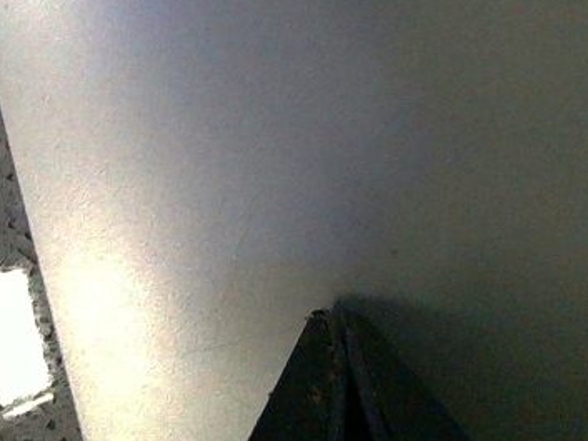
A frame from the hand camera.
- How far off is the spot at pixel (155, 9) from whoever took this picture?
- Roughly 10.7 cm.
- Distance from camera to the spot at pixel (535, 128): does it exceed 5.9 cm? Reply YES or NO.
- YES.
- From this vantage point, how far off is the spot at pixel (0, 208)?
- It's about 12.0 cm away.
